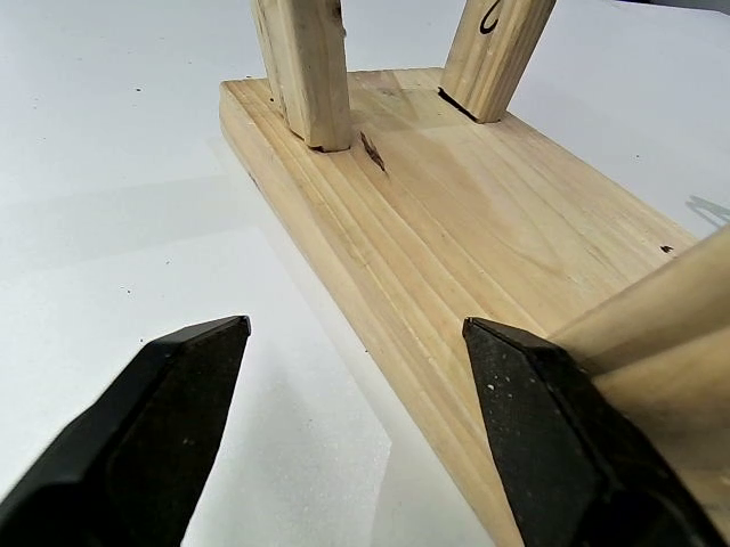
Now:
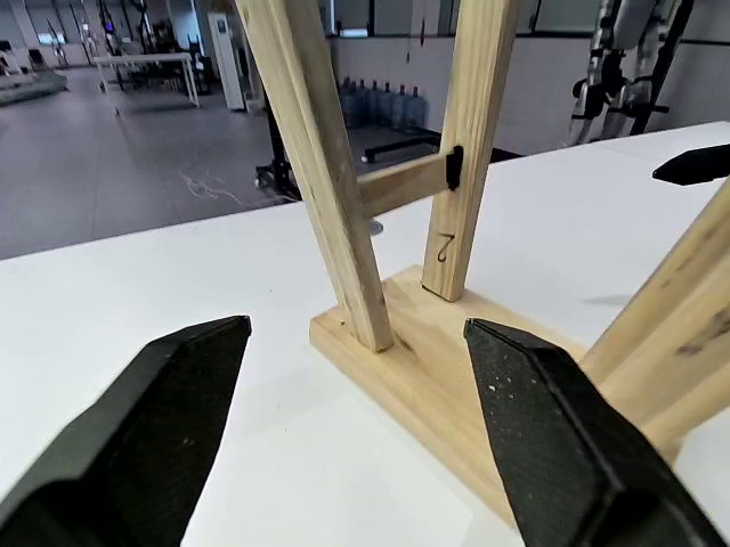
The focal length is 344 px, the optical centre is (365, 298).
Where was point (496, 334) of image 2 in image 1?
on the gripper
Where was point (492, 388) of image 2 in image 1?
on the gripper
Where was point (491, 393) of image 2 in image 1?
on the gripper
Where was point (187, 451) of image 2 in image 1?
on the gripper
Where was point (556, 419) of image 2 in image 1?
on the gripper
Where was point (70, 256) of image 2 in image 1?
out of view
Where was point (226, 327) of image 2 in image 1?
on the gripper
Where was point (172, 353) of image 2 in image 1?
on the gripper
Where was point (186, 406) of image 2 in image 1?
on the gripper
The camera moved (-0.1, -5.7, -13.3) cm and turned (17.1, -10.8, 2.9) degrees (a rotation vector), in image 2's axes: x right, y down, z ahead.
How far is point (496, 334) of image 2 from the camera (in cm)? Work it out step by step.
In image 1: it moves with the camera, so can't triangulate
Depth ≈ 8.4 cm
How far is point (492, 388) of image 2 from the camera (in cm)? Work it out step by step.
In image 1: it moves with the camera, so can't triangulate
Depth ≈ 8.4 cm
